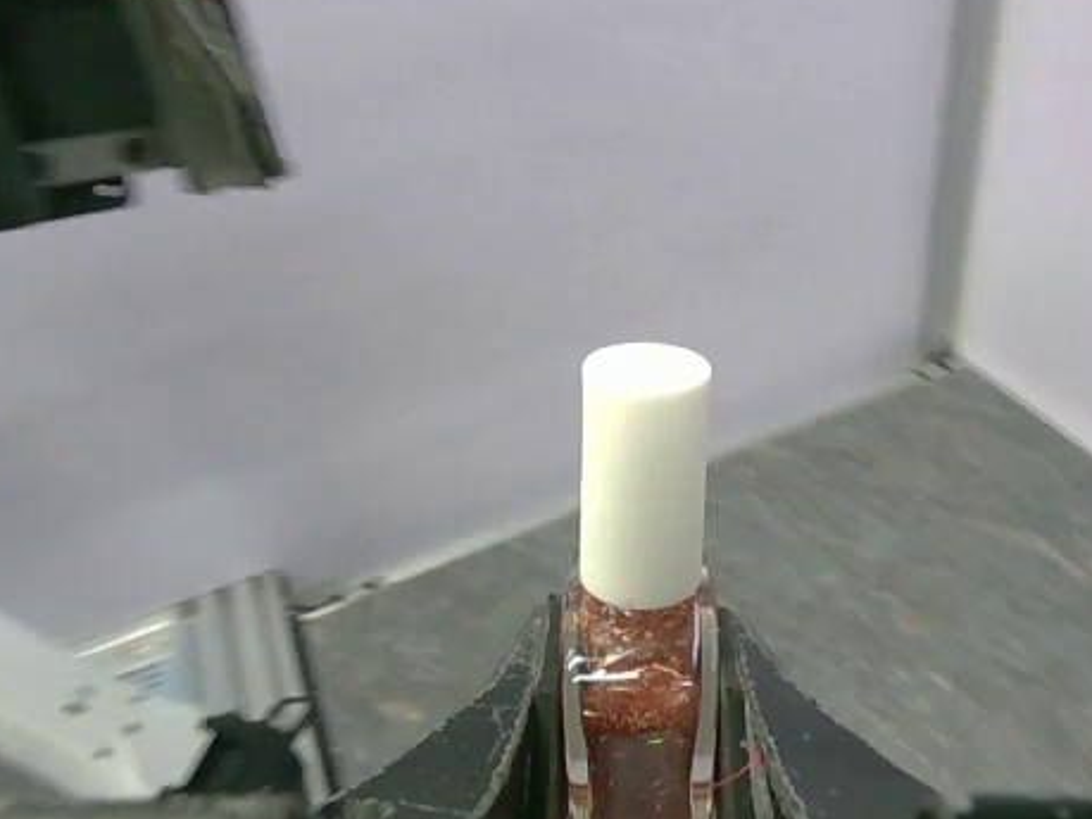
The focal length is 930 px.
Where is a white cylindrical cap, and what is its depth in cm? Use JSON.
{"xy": [645, 391], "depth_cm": 10.5}
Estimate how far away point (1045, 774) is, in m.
0.62
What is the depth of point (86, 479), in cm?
71.2
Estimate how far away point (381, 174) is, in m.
0.68
